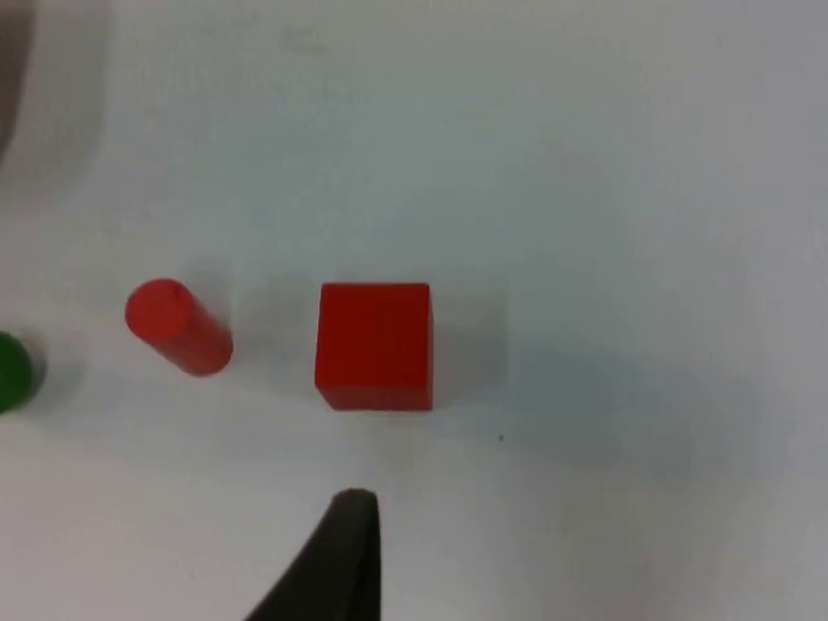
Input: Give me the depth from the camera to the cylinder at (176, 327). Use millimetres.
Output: 328 millimetres from the camera.
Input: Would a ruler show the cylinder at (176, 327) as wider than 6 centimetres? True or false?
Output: false
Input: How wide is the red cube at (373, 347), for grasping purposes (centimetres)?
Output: Probably around 4.9 centimetres.
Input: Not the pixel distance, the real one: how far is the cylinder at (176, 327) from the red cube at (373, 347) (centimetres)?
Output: Straight line: 8.2 centimetres.
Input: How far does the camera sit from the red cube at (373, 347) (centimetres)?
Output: I'd estimate 32.6 centimetres.
